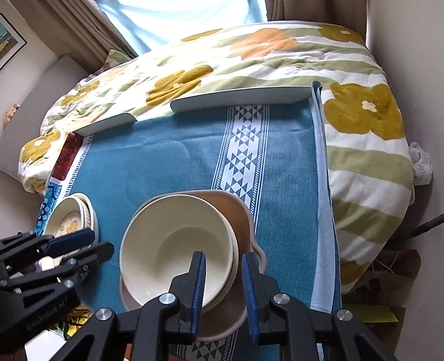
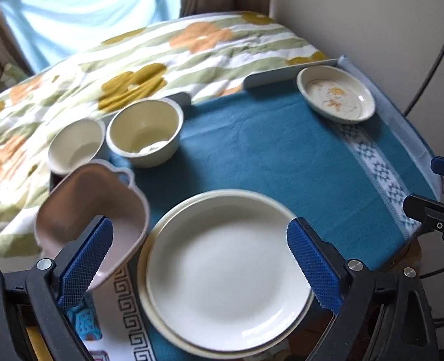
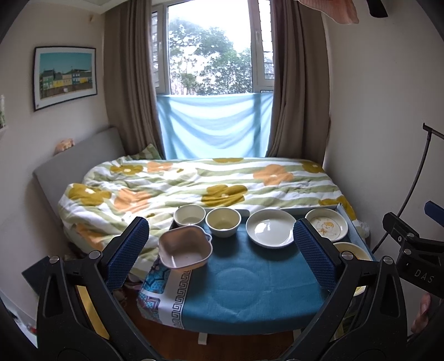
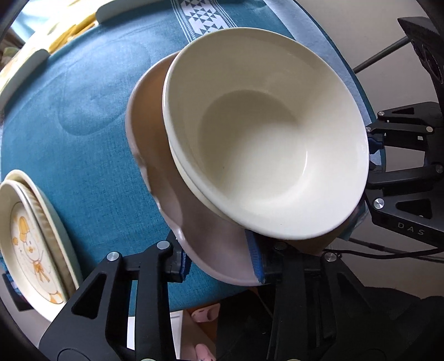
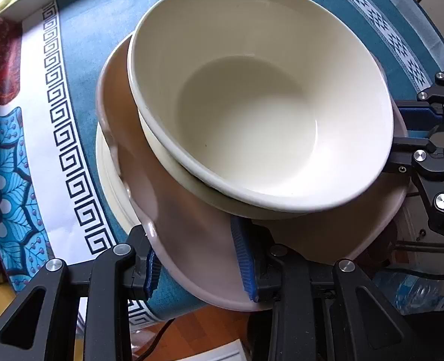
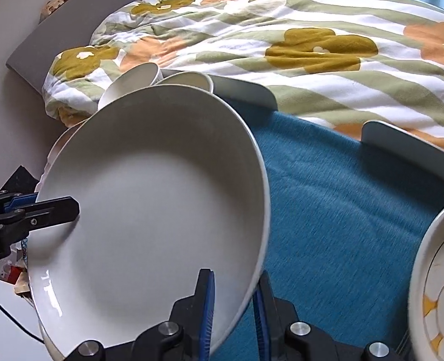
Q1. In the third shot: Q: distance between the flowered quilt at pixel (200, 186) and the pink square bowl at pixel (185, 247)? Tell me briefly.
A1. About 67.9 cm.

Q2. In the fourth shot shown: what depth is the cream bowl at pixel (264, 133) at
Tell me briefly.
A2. 11.8 cm, roughly.

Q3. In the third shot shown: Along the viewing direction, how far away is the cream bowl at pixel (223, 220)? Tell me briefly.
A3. The depth is 58.5 cm.

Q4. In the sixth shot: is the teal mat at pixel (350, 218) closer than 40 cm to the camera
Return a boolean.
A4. True

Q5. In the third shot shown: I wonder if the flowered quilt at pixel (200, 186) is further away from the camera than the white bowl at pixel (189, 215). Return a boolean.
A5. True

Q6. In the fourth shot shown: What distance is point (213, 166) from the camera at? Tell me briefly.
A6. It's roughly 10.6 cm from the lens.

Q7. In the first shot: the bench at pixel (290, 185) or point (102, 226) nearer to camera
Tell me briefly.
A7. I'd say the bench at pixel (290, 185).

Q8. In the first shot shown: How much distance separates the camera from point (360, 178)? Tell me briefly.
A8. Approximately 40.5 cm.

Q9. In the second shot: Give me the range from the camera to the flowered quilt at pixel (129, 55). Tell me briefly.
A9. Somewhere near 80.6 cm.

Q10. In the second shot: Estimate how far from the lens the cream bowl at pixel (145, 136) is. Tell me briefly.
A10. I'd estimate 34.4 cm.

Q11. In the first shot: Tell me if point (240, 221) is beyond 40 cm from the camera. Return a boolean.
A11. False

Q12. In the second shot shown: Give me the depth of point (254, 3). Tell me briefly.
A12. I'd say 107.1 cm.

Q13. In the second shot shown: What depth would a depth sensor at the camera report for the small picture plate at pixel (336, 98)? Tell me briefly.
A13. It's about 39.8 cm away.

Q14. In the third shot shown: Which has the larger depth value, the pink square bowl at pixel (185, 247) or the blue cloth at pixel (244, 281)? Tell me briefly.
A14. The pink square bowl is further away.

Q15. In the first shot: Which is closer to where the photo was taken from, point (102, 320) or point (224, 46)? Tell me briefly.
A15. Point (102, 320) is in front.

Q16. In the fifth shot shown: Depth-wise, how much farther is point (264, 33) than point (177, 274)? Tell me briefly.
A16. It's 3.2 cm deeper.

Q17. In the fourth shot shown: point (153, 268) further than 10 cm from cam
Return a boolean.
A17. False

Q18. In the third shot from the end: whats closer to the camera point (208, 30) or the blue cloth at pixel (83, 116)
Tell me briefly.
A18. The blue cloth at pixel (83, 116), I think.

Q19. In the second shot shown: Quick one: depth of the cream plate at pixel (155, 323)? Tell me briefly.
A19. Around 19.1 cm.

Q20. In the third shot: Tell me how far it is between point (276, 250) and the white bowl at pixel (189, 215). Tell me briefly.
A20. About 33.2 cm apart.

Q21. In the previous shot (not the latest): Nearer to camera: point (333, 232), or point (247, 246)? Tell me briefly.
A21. The closer one is point (247, 246).

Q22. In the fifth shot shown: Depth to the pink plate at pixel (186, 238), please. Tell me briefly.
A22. 9.6 cm from the camera.

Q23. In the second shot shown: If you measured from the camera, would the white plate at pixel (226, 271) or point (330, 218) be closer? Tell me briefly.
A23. I'd say the white plate at pixel (226, 271).

